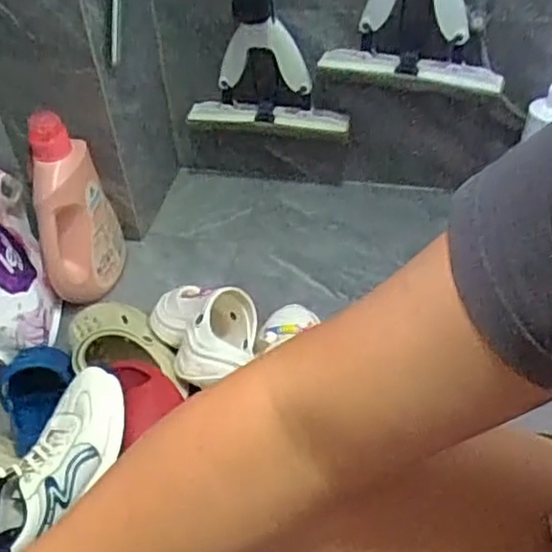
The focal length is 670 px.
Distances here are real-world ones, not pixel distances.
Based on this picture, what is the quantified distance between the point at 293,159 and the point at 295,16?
10.84 inches

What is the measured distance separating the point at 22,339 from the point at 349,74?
2.436 ft

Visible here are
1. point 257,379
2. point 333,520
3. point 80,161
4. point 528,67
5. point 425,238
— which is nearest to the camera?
point 257,379

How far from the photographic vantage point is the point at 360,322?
0.33 metres

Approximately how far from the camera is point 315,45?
1.43 meters

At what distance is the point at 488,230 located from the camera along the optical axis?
0.29 metres

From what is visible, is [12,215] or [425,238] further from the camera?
[425,238]

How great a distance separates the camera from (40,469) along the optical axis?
30.26 inches

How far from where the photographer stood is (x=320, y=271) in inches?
49.91

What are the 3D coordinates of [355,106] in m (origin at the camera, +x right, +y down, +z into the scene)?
(0.151, -0.323, 1.284)

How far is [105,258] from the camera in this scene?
1182 mm

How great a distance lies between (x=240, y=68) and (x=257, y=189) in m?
0.33

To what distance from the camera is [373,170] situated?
138.5 centimetres

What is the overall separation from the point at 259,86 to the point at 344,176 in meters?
0.27

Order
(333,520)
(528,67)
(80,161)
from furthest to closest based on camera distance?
(528,67), (80,161), (333,520)

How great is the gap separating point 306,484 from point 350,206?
1061 millimetres

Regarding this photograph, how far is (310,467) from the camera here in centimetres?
34.7

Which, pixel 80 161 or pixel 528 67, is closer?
pixel 80 161

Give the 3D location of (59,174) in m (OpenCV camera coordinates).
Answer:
(-0.344, -0.161, 1.061)

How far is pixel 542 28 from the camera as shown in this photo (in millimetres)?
1186

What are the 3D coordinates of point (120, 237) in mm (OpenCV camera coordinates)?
(-293, -73, 1255)

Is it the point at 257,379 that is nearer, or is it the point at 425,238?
the point at 257,379

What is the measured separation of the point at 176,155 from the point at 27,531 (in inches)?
34.30
